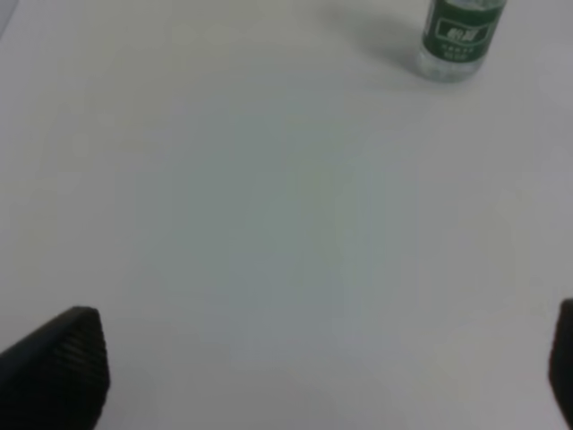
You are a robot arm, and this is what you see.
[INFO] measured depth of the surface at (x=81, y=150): 0.43 meters
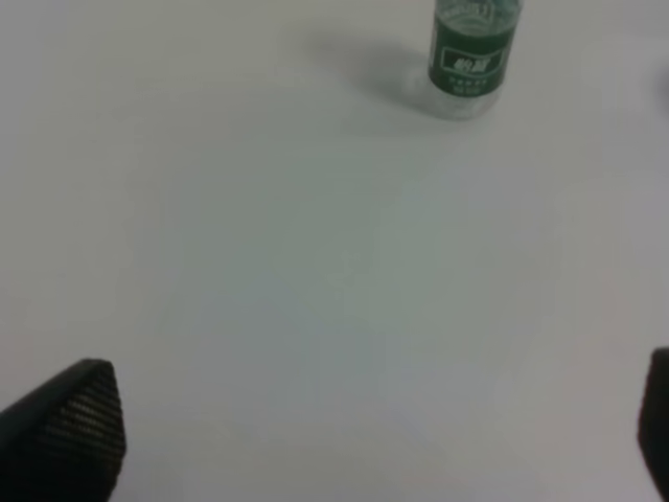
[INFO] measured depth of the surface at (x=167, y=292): 0.38 meters
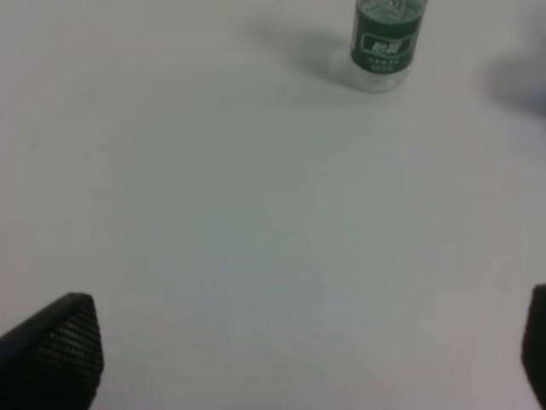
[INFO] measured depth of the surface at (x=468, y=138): 0.44 meters
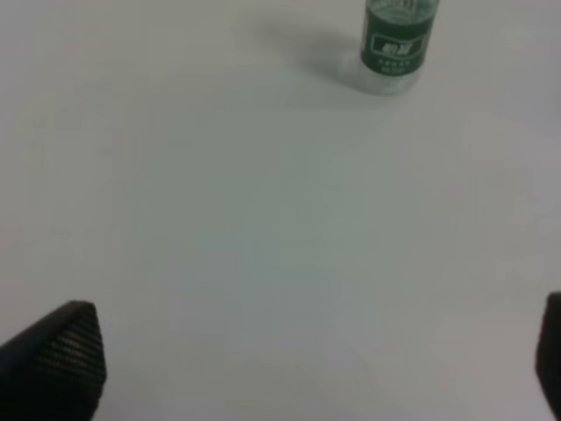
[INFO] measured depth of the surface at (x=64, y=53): 0.50 meters
